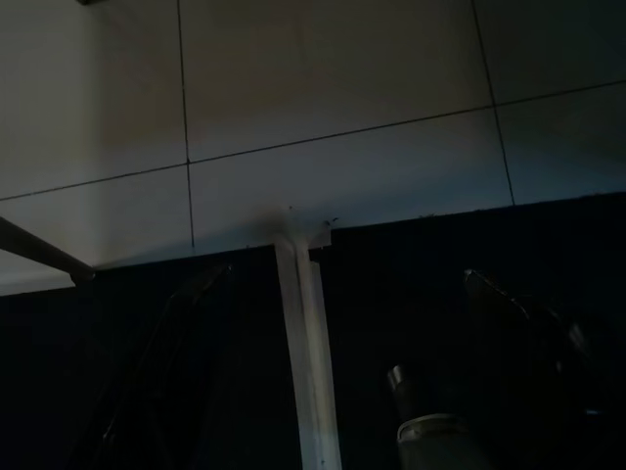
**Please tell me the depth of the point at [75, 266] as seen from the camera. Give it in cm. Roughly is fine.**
61cm.

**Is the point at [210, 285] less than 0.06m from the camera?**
No.

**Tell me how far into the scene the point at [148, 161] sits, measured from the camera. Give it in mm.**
702mm.

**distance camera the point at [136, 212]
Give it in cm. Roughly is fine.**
68cm.

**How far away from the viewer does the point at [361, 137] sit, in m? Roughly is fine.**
0.64m.

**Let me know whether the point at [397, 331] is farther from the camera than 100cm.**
No.

